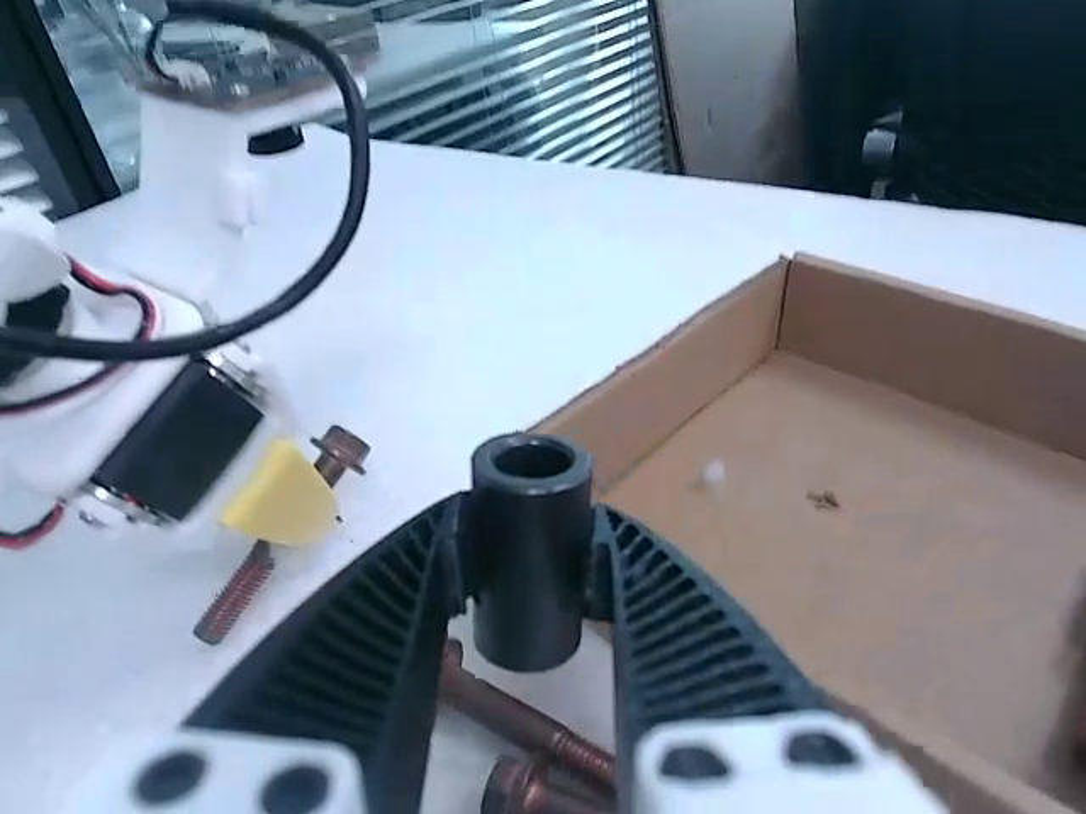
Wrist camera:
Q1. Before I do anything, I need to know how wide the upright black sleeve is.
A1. About 2.1 centimetres.

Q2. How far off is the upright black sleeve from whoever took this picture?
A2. About 11.8 centimetres.

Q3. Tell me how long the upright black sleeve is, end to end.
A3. About 3.8 centimetres.

